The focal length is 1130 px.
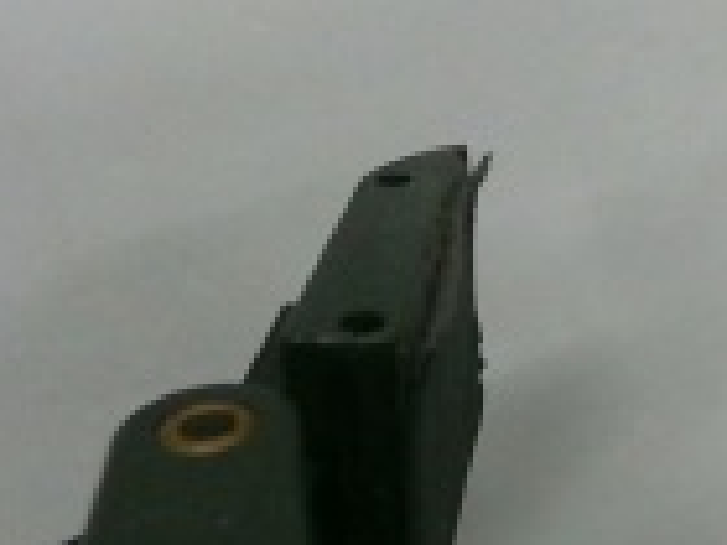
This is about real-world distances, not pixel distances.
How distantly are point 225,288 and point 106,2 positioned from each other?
0.046 meters

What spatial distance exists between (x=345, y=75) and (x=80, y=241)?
0.040 metres

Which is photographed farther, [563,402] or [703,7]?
[703,7]

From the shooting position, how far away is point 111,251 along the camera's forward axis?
140 millimetres

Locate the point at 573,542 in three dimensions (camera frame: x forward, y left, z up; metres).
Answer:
(0.127, -0.024, -0.030)

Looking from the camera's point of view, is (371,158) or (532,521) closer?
(532,521)

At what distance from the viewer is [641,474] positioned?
0.430 feet

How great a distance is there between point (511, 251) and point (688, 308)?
24 millimetres

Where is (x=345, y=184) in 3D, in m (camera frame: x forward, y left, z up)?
(0.146, 0.002, 0.011)

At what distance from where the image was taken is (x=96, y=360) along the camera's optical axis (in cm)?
13.4

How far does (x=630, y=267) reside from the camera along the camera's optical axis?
144 mm

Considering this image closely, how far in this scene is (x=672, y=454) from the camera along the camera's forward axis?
132mm

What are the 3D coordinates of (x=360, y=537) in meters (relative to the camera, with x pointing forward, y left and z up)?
(0.077, 0.000, -0.017)

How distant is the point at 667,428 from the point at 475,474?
2.4 cm

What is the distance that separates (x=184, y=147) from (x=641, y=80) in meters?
0.064

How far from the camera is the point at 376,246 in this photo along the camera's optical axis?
0.086 m

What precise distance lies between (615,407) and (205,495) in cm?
7.8

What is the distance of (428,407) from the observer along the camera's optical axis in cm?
7.8

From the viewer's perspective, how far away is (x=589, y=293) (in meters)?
0.142

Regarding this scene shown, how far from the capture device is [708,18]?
0.165m

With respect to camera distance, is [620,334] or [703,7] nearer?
[620,334]
